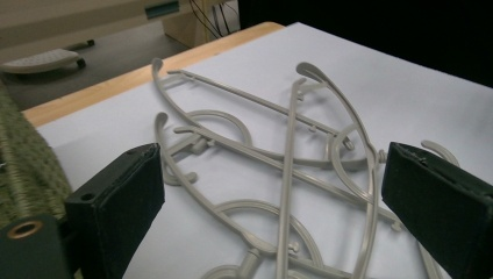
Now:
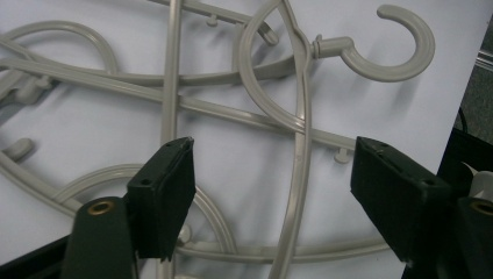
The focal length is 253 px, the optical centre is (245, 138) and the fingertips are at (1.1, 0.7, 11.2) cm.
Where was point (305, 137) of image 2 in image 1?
[373, 206]
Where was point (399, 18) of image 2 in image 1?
[436, 149]
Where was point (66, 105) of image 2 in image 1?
[216, 158]
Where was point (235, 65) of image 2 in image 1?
[327, 157]
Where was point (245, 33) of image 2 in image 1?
[336, 139]
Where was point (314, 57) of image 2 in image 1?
[380, 161]
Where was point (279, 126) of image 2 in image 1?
[355, 198]
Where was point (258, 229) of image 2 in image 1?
[337, 260]
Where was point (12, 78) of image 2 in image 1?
[193, 137]
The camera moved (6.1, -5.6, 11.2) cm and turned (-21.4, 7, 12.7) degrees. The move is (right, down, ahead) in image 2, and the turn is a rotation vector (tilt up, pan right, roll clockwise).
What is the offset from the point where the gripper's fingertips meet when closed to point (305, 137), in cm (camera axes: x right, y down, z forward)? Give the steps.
In image 1: (373, 206)
Lens distortion: small
Corrected for the turn = (373, 206) rotated by (21.4, -7, -12.7) degrees = (336, 85)
Disparity in y = 85 - 137 = -52 px
Pixels from centre = 85 - 138 = -53 px
Depth = (focal length · move down - pixels from centre · move ahead) / disparity = (253 · (-5.6) - (-53) · 11.2) / (-52) = (-1416.8 - (-593.6)) / (-52) = -823.2 / (-52) = 15.8 cm
Right of the camera = (x - centre x) · depth / focal length = (305 - 245) · 15.8 / 253 = 3.7 cm
Down from the camera = (y - centre y) · depth / focal length = (137 - 138) · 15.8 / 253 = -0.1 cm
Offset = (right, down, depth) - fingertips = (3.7, -0.1, 15.8) - (1.1, 0.7, 11.2) = (2.6, -0.8, 4.6) cm
Is that point where the fingertips would close? no
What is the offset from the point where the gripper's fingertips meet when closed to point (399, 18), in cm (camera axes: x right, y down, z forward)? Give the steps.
In image 1: (436, 149)
Lens distortion: small
Corrected for the turn = (436, 149) rotated by (21.4, -7, -12.7) degrees = (392, 15)
Disparity in x = 392 - 399 = -7 px, too small to triangulate
Depth by eye ≈ 19.8 cm
Right of the camera ≈ 12.2 cm
Down from the camera ≈ -9.6 cm
Offset = (right, down, depth) - fingertips = (12.2, -9.6, 19.8) - (1.1, 0.7, 11.2) = (11.1, -10.3, 8.6) cm
Is that point where the fingertips would close? no
